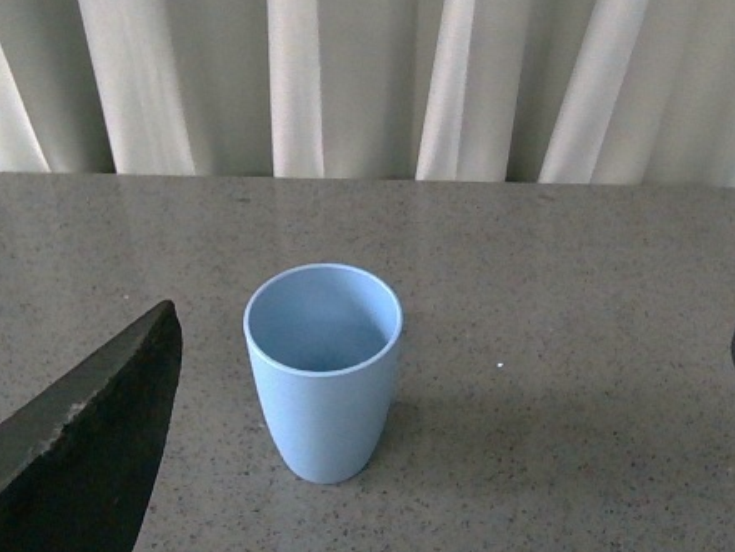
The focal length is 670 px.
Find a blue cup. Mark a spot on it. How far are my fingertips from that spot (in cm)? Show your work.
Where the fingertips would meet: pixel (448, 327), depth ≈ 10.2 cm
Blue cup: pixel (325, 322), depth ≈ 37.9 cm
Ahead = object depth - fingertip depth = 37.9 - 10.2 = 27.7 cm
Right of the fingertips ≈ -4.6 cm
Down from the fingertips ≈ 5.6 cm
Total distance = √(ahead² + right² + down²) = √(27.7² + (-4.6)² + 5.6²) = 28.6 cm
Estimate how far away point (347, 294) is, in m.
0.369
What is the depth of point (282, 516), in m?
0.352
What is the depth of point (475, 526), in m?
0.350
